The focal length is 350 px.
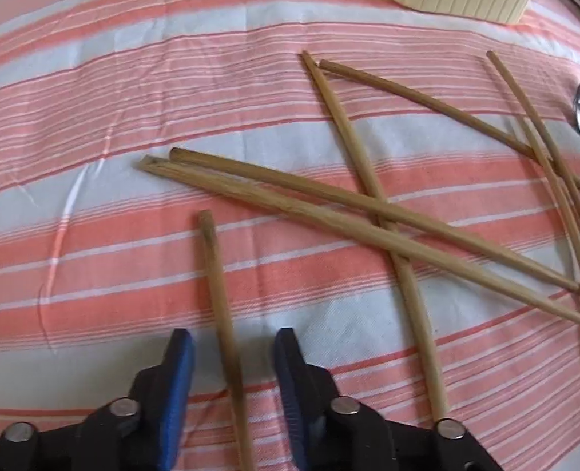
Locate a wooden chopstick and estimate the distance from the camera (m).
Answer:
(220, 295), 0.129 m

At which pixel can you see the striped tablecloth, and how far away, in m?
(120, 111), 0.157 m

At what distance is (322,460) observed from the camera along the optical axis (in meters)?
0.065

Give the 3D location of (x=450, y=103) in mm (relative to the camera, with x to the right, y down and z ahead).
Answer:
(97, -77, 183)

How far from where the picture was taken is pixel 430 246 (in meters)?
0.144

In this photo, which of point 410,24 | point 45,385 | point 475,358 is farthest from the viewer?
point 410,24

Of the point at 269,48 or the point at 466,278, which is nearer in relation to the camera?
the point at 466,278

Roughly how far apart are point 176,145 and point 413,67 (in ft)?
0.488

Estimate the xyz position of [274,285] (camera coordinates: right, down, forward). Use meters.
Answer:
(-0.006, 0.019, 0.133)

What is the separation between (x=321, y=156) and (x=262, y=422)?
11.3 centimetres

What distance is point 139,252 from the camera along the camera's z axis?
13.1 centimetres

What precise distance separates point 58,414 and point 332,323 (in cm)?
11.3

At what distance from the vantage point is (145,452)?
6.1 cm

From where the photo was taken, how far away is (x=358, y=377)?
12.2 cm

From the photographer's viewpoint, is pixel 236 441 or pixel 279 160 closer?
pixel 236 441

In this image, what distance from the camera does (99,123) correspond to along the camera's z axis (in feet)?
0.504

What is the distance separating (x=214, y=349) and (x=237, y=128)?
0.099 meters

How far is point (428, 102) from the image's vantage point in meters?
0.177

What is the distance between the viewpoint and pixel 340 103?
171 millimetres
